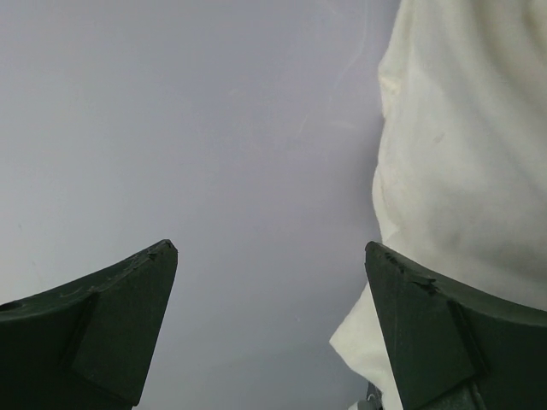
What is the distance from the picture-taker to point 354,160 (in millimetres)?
248

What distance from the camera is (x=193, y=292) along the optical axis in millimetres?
294

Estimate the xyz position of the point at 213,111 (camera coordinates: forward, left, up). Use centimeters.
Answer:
(22.8, 4.2, 6.6)

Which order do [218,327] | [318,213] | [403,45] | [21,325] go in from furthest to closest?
[218,327] > [318,213] > [403,45] > [21,325]

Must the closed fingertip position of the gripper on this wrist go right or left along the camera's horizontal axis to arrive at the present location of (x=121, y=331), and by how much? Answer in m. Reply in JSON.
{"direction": "left", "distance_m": 0.043}

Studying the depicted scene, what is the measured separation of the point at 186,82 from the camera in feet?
0.718

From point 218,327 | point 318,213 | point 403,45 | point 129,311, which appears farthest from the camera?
point 218,327

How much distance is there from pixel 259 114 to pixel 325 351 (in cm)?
24.2

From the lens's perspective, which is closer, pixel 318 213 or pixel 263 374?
pixel 318 213

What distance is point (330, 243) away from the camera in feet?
0.914

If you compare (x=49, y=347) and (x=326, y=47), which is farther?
(x=326, y=47)

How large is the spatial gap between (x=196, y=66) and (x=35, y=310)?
0.604 ft

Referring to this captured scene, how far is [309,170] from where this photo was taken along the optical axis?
0.250m

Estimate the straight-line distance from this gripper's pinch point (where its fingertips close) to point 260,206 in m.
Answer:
0.114

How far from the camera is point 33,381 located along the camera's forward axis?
0.063 meters

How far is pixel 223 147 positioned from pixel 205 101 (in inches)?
1.32

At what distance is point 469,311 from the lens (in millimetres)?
75

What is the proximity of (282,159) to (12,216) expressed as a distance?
8.31 inches

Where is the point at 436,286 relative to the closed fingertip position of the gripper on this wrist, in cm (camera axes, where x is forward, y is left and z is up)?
(-5.5, -4.8, -0.3)

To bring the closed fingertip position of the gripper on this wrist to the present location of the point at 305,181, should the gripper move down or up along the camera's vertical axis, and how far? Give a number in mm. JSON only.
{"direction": "up", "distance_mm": 40}

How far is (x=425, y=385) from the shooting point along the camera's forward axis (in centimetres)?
9.5

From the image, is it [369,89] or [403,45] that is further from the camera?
[369,89]

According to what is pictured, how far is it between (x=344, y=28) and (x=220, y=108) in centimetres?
9.6

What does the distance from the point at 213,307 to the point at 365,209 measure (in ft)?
0.524

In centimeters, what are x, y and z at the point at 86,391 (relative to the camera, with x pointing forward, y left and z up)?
(7.9, 4.5, -4.4)

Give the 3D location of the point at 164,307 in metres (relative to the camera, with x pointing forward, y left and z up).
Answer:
(0.136, 0.045, -0.041)

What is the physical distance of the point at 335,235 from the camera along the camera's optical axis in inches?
10.85
